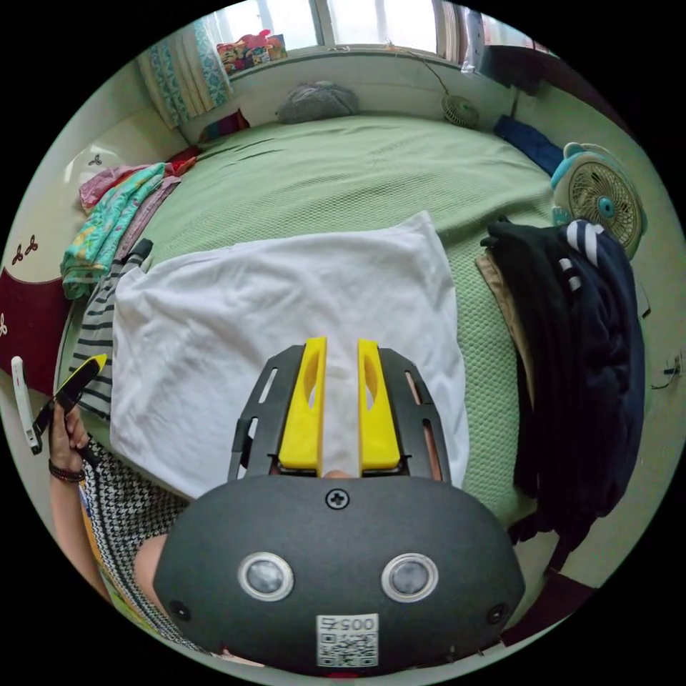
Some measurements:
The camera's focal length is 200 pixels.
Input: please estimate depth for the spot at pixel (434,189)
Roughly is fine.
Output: ~10 inches
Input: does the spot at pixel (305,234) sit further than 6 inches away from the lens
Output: Yes
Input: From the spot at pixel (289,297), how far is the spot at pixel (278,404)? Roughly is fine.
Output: ~6 inches
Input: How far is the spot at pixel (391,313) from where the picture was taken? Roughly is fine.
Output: ~8 inches
